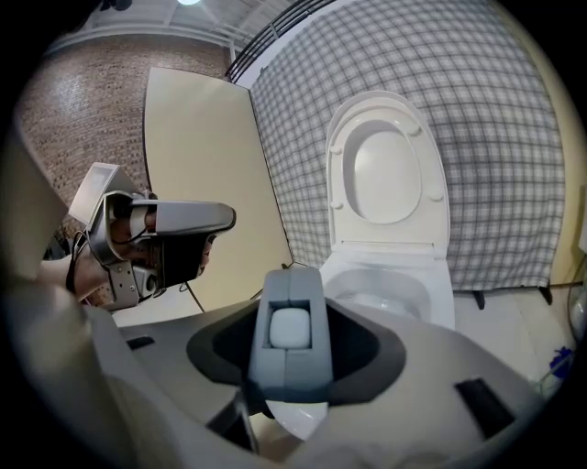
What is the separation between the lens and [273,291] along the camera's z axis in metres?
0.087

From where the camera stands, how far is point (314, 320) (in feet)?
0.230

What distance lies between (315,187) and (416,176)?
1.913 ft

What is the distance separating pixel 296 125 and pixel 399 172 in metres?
0.711

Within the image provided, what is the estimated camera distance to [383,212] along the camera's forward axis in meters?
0.397

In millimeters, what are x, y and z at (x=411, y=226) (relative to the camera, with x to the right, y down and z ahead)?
(329, -19, 323)

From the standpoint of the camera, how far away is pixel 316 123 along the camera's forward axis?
0.648 metres

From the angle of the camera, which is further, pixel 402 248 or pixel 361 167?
pixel 361 167

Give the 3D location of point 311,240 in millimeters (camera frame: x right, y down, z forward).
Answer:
(123, 54, 1023)

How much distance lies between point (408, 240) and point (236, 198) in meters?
0.986

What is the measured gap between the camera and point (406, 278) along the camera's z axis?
0.966ft

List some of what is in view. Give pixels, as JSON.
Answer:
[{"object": "chunky grey handle", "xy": [288, 362]}]

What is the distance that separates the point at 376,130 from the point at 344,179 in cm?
20.3

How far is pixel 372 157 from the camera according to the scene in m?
0.388

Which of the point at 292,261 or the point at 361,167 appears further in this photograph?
the point at 292,261

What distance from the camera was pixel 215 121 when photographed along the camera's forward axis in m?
0.743

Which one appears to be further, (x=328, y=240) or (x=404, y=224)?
(x=328, y=240)

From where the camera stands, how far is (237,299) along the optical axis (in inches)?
35.41
